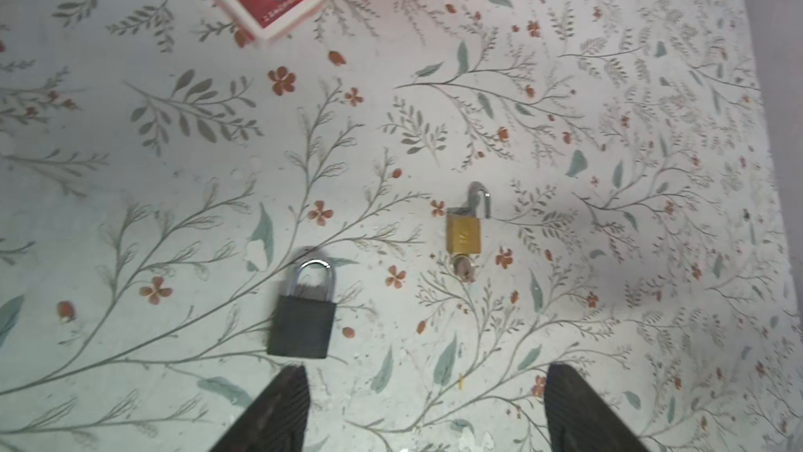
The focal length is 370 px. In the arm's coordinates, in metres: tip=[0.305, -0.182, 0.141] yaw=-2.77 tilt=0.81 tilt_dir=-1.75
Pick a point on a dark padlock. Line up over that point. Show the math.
Dark padlock: pixel (302, 320)
Where the gripper would land: (312, 317)
Error right in the image ≈ -0.005 m
Error up in the image ≈ -0.001 m
Image right, in the arm's axes = (cos(yaw), sin(yaw)) = (cos(-2.77), sin(-2.77)) = (-0.932, -0.363)
Image up, in the arm's axes = (-sin(yaw), cos(yaw)) = (0.363, -0.932)
Move = error right × image right + error up × image up = -0.005 × (-0.932, -0.363) + (-0.001) × (0.363, -0.932) = (0.004, 0.003) m
Goal = tip + move = (0.305, -0.182) + (0.004, 0.003) = (0.309, -0.179) m
Distance to move = √(0.004² + 0.003²) = 0.005 m
Already lined up (within 0.02 m)? 0.005 < 0.02, so yes
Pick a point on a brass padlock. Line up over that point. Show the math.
Brass padlock: pixel (463, 224)
Where the gripper would land: (312, 317)
Error right in the image ≈ 0.102 m
Error up in the image ≈ 0.050 m
Image right, in the arm's axes = (cos(yaw), sin(yaw)) = (cos(-2.77), sin(-2.77)) = (-0.932, -0.363)
Image up, in the arm's axes = (-sin(yaw), cos(yaw)) = (0.363, -0.932)
Move = error right × image right + error up × image up = 0.102 × (-0.932, -0.363) + 0.050 × (0.363, -0.932) = (-0.077, -0.084) m
Goal = tip + move = (0.305, -0.182) + (-0.077, -0.084) = (0.228, -0.266) m
Distance to move = √((-0.077)² + (-0.084)²) = 0.114 m
Already lined up (within 0.02 m)? 0.114 ≥ 0.02, so no
